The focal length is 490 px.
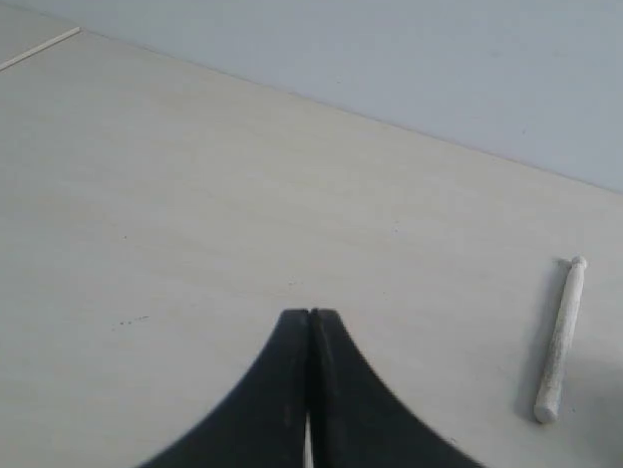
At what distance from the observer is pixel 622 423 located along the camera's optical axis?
0.354 m

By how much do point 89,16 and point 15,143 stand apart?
29.0 cm

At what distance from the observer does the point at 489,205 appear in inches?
21.61

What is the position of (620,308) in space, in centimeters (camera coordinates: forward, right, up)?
(45.9, 28.1, -6.8)

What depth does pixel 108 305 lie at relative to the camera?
1.047 ft

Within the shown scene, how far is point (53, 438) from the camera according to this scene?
251 mm

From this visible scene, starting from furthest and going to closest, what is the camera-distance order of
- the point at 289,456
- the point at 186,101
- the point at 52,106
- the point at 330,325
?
the point at 186,101 → the point at 52,106 → the point at 330,325 → the point at 289,456

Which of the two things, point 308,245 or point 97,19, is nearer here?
point 308,245

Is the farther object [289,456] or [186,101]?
[186,101]

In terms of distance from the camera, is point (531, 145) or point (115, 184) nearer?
point (115, 184)

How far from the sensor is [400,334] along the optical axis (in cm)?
36.4

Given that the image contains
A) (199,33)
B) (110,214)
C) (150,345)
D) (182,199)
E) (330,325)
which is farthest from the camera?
(199,33)

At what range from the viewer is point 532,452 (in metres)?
0.316

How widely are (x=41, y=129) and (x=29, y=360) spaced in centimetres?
25.3

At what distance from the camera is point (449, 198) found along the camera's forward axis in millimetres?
539

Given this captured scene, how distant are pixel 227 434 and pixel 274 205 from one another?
38.4cm

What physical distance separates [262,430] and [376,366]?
278 millimetres

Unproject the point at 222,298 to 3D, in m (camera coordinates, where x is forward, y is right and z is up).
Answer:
(0.347, -0.062, -0.045)

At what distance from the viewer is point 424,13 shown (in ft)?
1.844

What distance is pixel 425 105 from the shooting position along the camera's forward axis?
630 millimetres

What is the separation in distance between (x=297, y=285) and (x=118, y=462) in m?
0.168

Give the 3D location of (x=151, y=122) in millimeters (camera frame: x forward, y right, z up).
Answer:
(505, -164, 115)

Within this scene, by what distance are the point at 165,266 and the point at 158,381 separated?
0.093 metres
